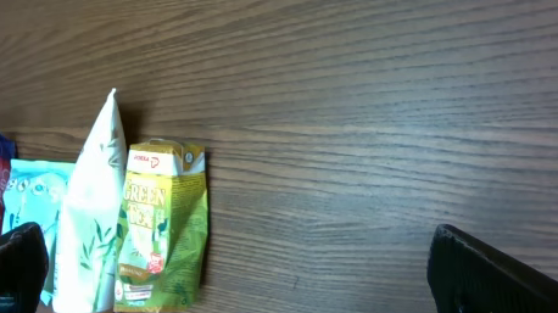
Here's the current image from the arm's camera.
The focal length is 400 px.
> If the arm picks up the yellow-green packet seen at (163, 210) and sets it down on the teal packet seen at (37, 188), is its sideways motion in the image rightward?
no
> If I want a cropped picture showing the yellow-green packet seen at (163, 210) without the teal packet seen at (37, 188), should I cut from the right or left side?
left
